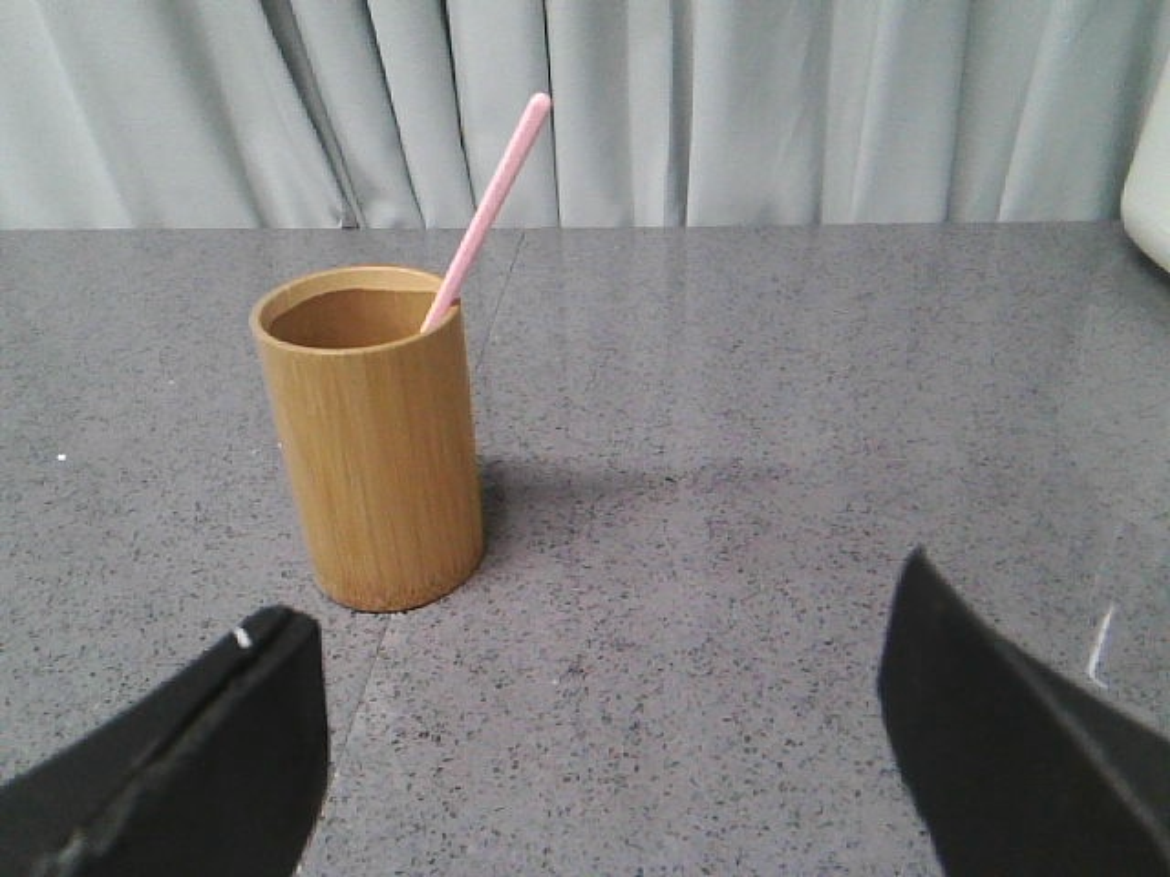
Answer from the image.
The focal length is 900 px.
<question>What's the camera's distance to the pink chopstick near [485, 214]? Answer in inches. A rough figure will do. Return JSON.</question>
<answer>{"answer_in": 13}</answer>
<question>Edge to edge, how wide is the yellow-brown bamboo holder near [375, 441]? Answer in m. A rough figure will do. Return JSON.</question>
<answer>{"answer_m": 0.08}</answer>
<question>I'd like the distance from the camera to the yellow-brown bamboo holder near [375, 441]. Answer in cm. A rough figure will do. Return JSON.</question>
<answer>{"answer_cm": 35}</answer>
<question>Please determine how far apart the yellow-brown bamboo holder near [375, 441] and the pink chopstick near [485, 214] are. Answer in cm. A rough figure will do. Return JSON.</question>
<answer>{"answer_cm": 10}</answer>
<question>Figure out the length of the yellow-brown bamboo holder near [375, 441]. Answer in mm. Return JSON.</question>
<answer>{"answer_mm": 150}</answer>
